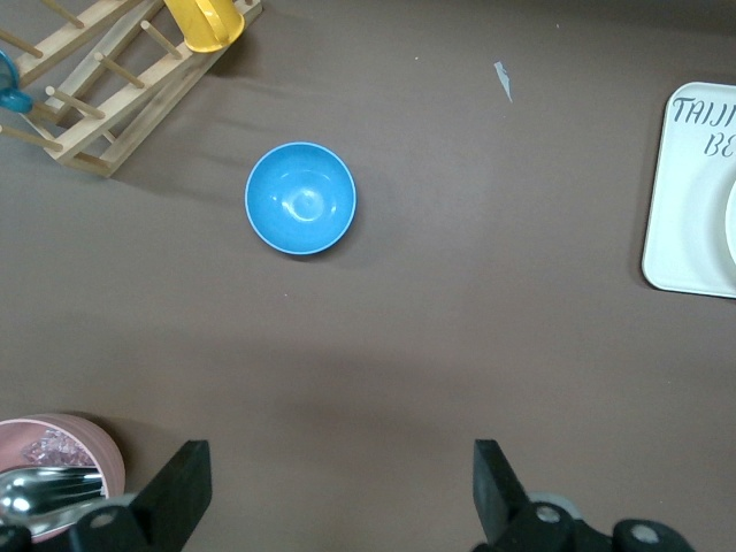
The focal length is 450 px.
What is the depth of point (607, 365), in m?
0.59
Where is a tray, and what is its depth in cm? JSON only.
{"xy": [679, 230], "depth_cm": 57.5}
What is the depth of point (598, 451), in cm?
59.4
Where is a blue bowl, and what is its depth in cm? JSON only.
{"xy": [300, 199], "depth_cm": 57.1}
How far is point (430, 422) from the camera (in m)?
0.60
